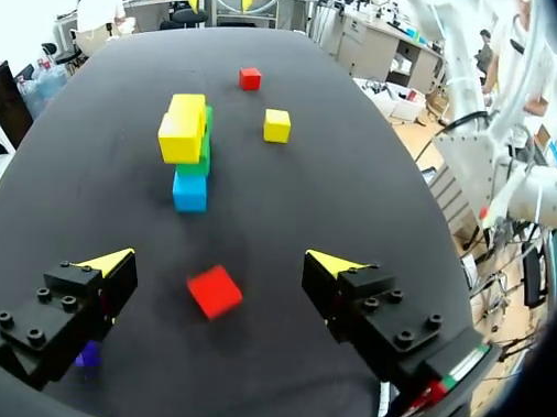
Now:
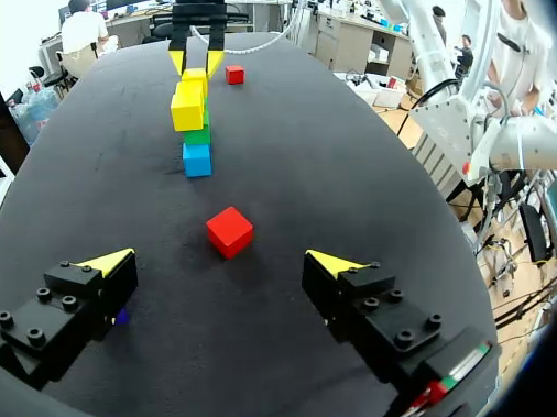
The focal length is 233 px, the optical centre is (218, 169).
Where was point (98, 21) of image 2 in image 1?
[116, 1]
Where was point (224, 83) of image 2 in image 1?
[236, 87]
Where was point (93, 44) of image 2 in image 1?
[108, 24]
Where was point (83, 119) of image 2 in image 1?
[75, 116]
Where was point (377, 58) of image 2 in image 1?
[399, 68]
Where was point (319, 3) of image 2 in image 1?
[346, 5]
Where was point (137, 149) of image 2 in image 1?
[126, 164]
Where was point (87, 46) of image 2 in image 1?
[102, 26]
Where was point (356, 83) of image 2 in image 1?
[375, 91]
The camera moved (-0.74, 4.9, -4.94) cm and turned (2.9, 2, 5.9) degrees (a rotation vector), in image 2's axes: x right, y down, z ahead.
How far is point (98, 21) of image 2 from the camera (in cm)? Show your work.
Same point in image 1: (116, 1)
Lens distortion: too large to triangulate
Estimated depth ≈ 160.9 cm
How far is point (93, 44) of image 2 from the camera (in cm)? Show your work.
Same point in image 1: (108, 24)
Lens distortion: too large to triangulate
Estimated depth ≈ 157.7 cm
